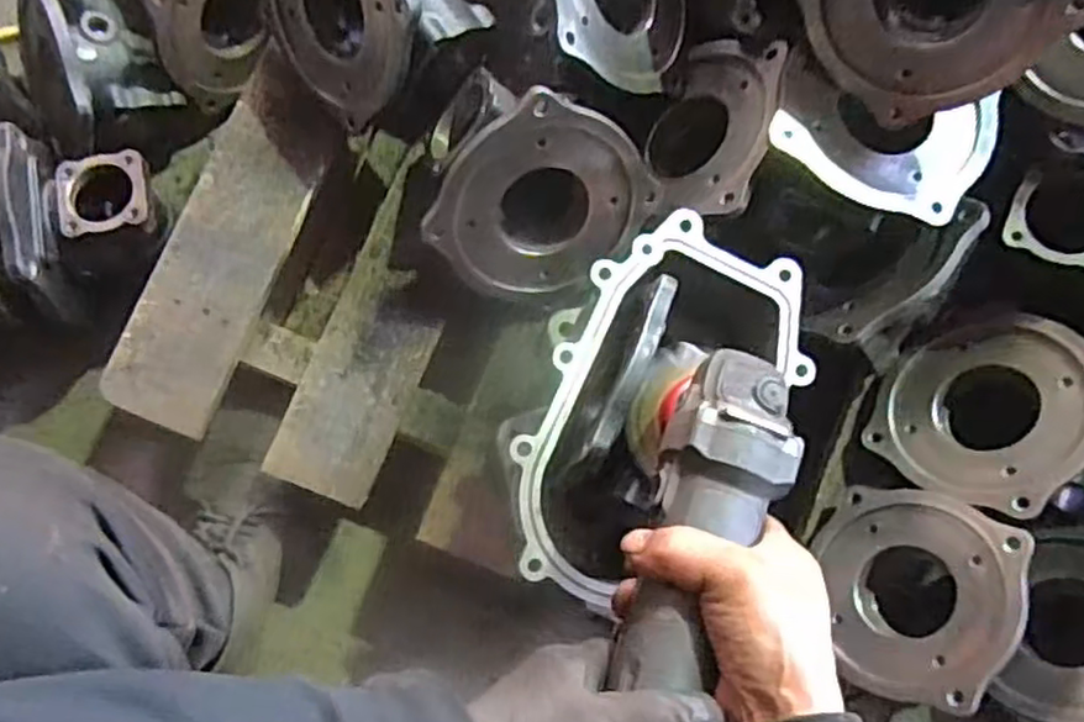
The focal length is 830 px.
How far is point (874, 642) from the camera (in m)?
0.645
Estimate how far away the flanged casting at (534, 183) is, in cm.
67.9
